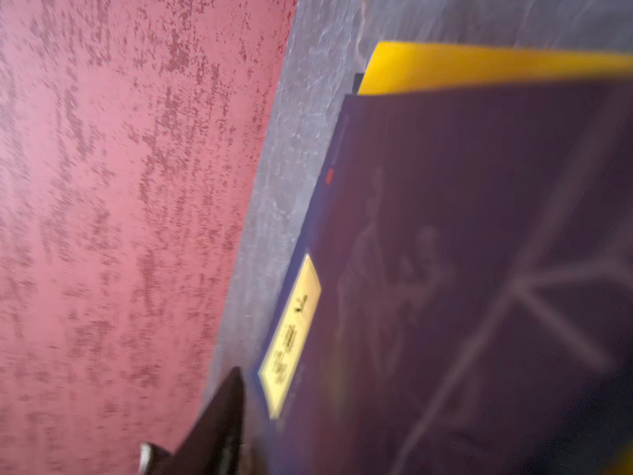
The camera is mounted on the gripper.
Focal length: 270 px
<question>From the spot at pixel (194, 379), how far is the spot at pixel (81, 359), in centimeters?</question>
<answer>22.1</answer>
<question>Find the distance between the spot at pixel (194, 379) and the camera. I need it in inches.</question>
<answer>22.2</answer>
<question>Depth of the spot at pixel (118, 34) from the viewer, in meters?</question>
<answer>0.245</answer>
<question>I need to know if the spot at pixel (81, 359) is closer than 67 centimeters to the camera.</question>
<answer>Yes.</answer>
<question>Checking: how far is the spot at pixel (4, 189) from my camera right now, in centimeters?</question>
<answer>25.9</answer>
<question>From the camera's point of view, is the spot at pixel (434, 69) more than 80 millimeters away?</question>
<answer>Yes.</answer>
